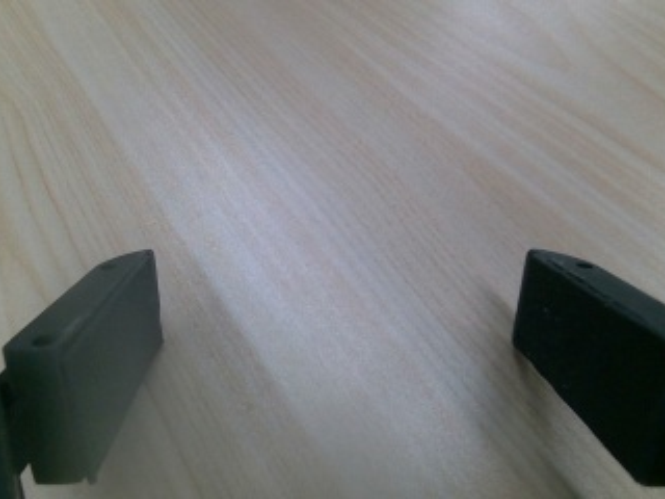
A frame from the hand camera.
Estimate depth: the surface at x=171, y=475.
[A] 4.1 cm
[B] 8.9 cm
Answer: [B] 8.9 cm
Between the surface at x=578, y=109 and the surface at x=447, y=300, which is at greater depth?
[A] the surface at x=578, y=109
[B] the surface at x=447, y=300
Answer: [A] the surface at x=578, y=109
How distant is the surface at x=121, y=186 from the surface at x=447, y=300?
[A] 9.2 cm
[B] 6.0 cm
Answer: [A] 9.2 cm
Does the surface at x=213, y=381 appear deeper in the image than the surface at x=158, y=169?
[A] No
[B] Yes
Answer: [A] No
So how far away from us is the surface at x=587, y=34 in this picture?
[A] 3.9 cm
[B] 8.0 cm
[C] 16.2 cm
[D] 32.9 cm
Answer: [C] 16.2 cm
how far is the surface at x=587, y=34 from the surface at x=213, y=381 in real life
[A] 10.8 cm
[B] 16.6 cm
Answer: [B] 16.6 cm
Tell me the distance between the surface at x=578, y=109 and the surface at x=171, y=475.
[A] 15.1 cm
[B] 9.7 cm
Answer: [A] 15.1 cm
